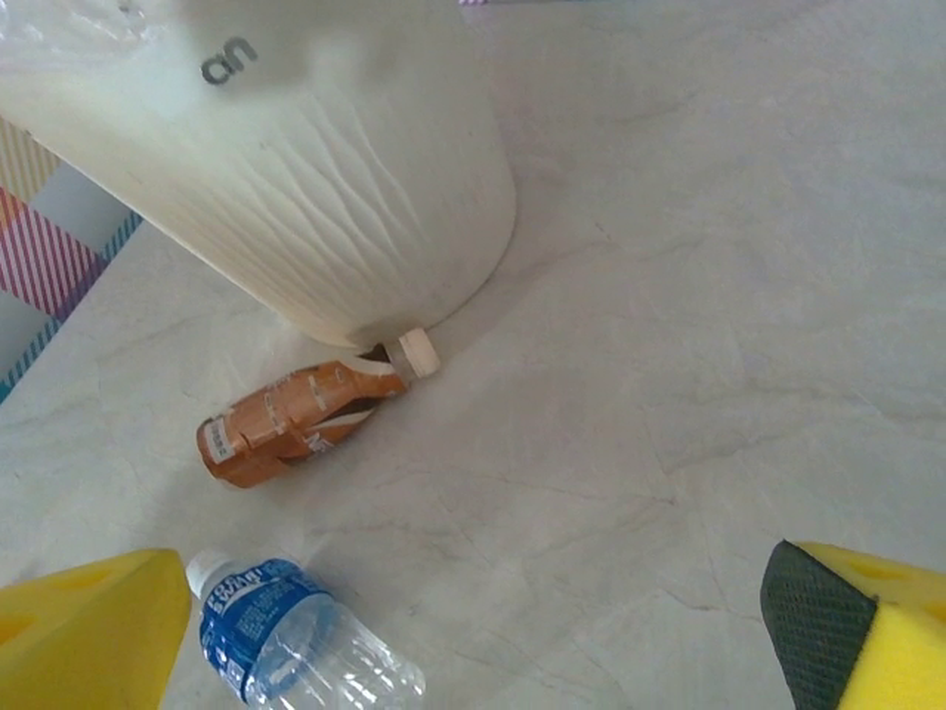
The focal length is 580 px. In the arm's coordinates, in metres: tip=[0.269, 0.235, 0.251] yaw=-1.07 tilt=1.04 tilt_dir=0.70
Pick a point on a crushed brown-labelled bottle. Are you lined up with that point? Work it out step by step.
Crushed brown-labelled bottle: at (288, 422)
Spot straight below the gripper: (634, 665)
Offset right in the image ≈ -0.187 m
Offset up in the image ≈ 0.140 m
Image right, in the arm's axes = (cos(yaw), sin(yaw)) = (cos(-1.07), sin(-1.07)) = (0.480, -0.877)
Image up, in the arm's axes = (-sin(yaw), cos(yaw)) = (0.877, 0.480)
Move = offset right × image right + offset up × image up = -0.187 × (0.480, -0.877) + 0.140 × (0.877, 0.480) = (0.033, 0.231) m
Target = tip + move = (0.269, 0.235) + (0.033, 0.231) = (0.302, 0.466) m
Distance to move = √(0.033² + 0.231²) = 0.233 m
Lined up (within 0.02 m)? 0.233 ≥ 0.02, so no
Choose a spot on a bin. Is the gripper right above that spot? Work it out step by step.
Bin: at (342, 194)
Spot straight below the gripper: (634, 665)
Offset right in the image ≈ -0.096 m
Offset up in the image ≈ 0.205 m
Image right, in the arm's axes = (cos(yaw), sin(yaw)) = (cos(-1.07), sin(-1.07)) = (0.480, -0.877)
Image up, in the arm's axes = (-sin(yaw), cos(yaw)) = (0.877, 0.480)
Move = offset right × image right + offset up × image up = -0.096 × (0.480, -0.877) + 0.205 × (0.877, 0.480) = (0.134, 0.183) m
Target = tip + move = (0.269, 0.235) + (0.134, 0.183) = (0.403, 0.418) m
Distance to move = √(0.134² + 0.183²) = 0.227 m
Lined up (within 0.02 m)? 0.227 ≥ 0.02, so no
